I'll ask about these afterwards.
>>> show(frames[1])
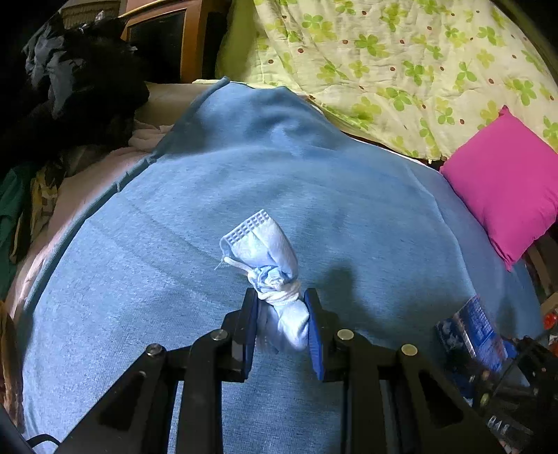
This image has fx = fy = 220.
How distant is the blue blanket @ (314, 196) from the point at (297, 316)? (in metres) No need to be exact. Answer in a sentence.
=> The direct distance between the point at (297, 316) and the blue blanket @ (314, 196) works out to 0.19 metres.
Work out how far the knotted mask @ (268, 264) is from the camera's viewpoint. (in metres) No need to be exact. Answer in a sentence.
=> The estimated depth of the knotted mask @ (268, 264) from the camera is 0.11 metres.
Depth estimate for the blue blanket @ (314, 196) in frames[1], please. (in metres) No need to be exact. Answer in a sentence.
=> In camera coordinates, the blue blanket @ (314, 196) in frames[1] has a depth of 0.27 metres.
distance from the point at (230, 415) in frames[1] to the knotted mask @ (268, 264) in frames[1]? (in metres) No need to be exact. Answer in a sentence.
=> From the point at (230, 415) in frames[1] to the knotted mask @ (268, 264) in frames[1] it is 0.10 metres.
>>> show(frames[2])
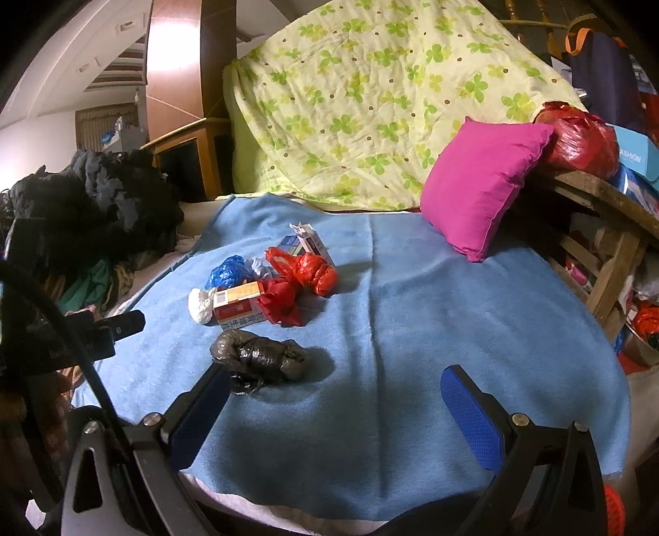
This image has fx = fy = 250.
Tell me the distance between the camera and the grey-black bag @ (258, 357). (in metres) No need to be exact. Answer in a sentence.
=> Measured from the camera, the grey-black bag @ (258, 357) is 0.25 metres away.
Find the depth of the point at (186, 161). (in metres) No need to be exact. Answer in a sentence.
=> From the lens, the point at (186, 161) is about 0.90 metres away.
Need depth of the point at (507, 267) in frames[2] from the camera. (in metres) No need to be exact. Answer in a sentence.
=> The image puts the point at (507, 267) in frames[2] at a depth of 0.45 metres.
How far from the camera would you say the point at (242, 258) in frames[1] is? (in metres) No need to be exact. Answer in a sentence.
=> The camera's distance to the point at (242, 258) in frames[1] comes out to 0.11 metres.
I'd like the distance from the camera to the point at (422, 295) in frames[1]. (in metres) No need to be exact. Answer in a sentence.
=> From the lens, the point at (422, 295) in frames[1] is about 0.18 metres away.
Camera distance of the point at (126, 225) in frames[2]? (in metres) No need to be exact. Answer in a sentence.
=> The point at (126, 225) in frames[2] has a depth from the camera of 0.52 metres.
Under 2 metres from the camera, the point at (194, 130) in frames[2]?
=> Yes.
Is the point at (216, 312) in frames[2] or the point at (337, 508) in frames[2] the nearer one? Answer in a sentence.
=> Of the point at (216, 312) in frames[2] and the point at (337, 508) in frames[2], the one in front from the camera's view is the point at (337, 508) in frames[2].
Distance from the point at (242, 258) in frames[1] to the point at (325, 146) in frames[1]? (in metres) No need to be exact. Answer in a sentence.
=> From the point at (325, 146) in frames[1] to the point at (242, 258) in frames[1] it is 0.37 metres.
